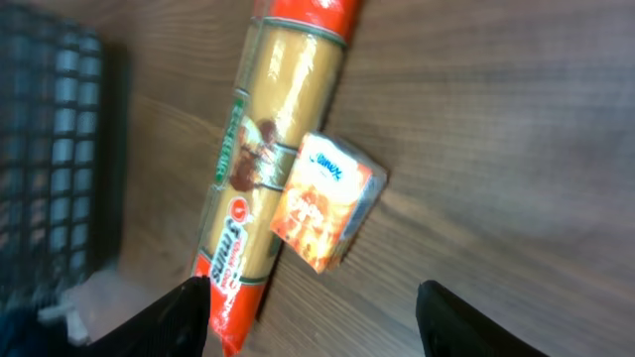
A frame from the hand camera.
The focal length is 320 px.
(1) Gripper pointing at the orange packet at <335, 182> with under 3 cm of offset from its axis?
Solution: Yes
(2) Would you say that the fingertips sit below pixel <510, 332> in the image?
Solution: No
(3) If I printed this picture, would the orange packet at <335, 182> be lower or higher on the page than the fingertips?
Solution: Higher
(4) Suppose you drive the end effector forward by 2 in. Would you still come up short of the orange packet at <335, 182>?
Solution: Yes
